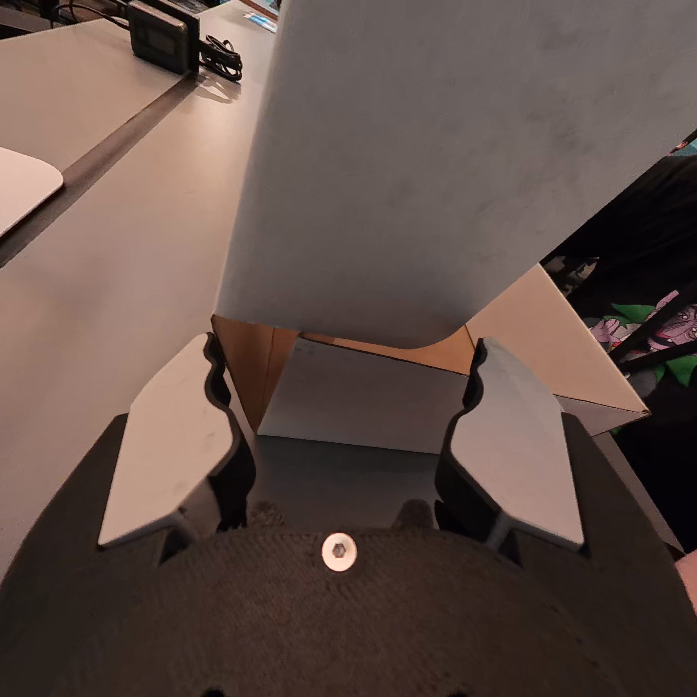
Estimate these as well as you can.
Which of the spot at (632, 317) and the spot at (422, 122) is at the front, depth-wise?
the spot at (422, 122)
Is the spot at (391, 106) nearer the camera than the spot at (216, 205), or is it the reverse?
the spot at (391, 106)
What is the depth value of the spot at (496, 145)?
7.1 cm
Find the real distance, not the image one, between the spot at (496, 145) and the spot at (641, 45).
2.9 cm
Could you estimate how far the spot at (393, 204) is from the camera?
7.9 cm
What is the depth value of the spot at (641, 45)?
5.9 cm
